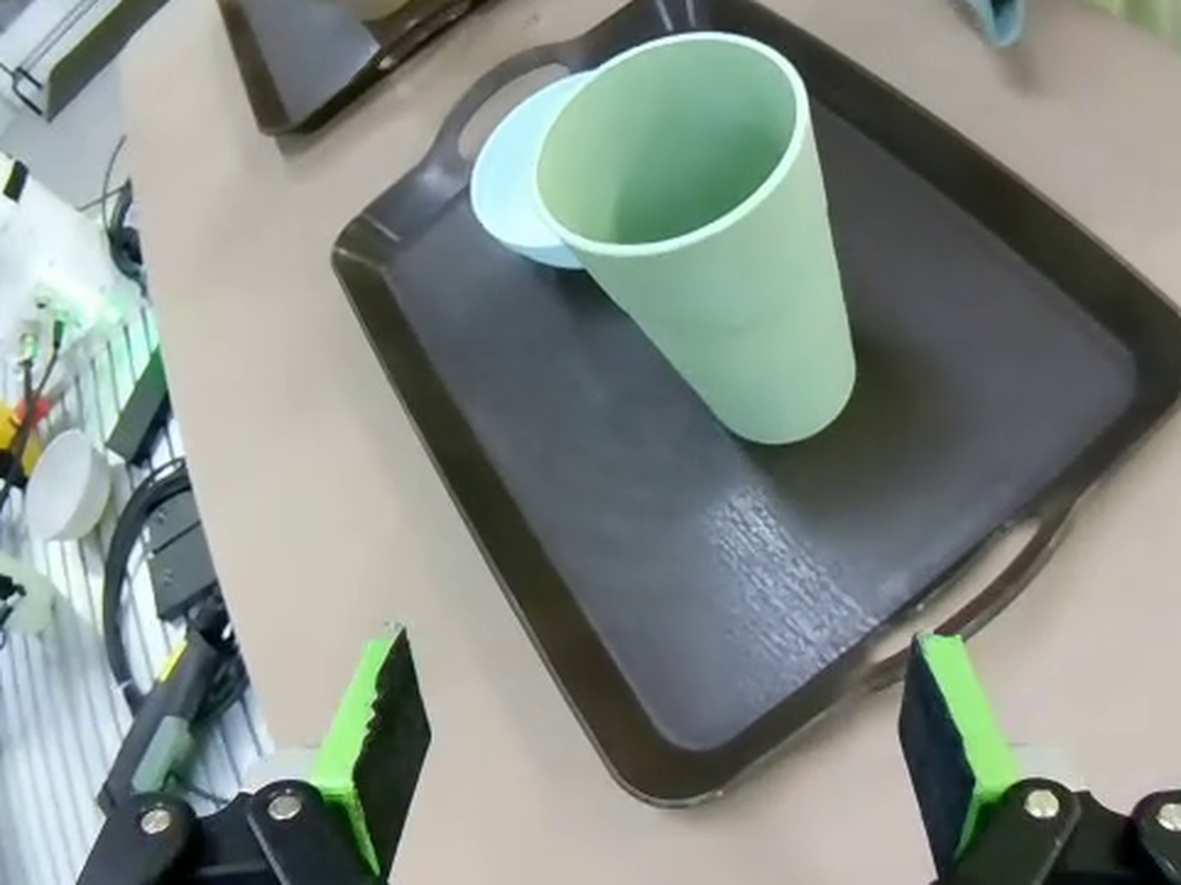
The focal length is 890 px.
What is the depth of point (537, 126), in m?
0.432
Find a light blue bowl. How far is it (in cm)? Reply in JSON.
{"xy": [505, 165], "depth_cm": 42.7}
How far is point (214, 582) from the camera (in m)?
0.644
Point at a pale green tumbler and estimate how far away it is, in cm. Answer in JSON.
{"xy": [679, 182], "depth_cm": 31.0}
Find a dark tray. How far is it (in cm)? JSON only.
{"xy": [706, 587], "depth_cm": 35.3}
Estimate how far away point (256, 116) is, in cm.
61.2
